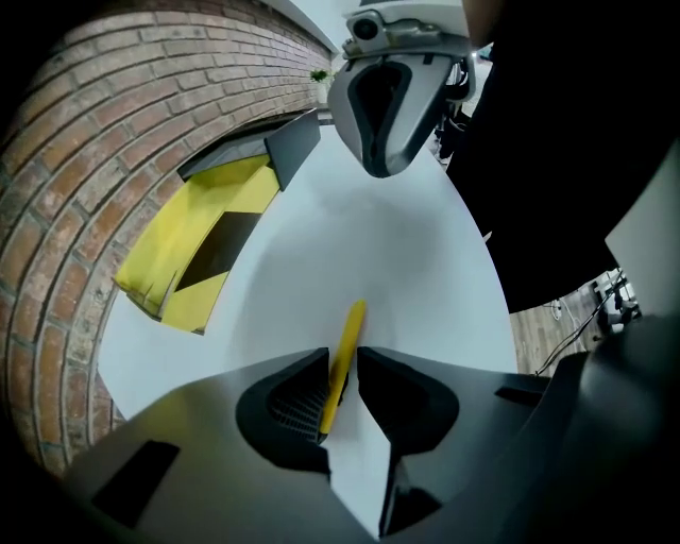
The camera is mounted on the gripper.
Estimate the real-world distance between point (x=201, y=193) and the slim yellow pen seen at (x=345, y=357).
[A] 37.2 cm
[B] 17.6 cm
[A] 37.2 cm
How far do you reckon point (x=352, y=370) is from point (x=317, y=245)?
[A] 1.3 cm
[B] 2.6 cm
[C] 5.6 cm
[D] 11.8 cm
[D] 11.8 cm
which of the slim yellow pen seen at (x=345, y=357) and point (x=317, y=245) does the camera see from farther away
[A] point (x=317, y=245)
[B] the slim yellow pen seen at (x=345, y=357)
[A] point (x=317, y=245)
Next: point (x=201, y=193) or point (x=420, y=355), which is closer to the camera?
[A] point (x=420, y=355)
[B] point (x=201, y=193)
[A] point (x=420, y=355)
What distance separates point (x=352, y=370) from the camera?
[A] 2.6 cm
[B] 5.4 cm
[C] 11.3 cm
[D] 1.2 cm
[C] 11.3 cm
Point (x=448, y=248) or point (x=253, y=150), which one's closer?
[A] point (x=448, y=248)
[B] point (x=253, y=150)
[A] point (x=448, y=248)
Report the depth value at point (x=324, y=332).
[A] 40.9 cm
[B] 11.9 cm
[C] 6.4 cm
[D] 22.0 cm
[B] 11.9 cm
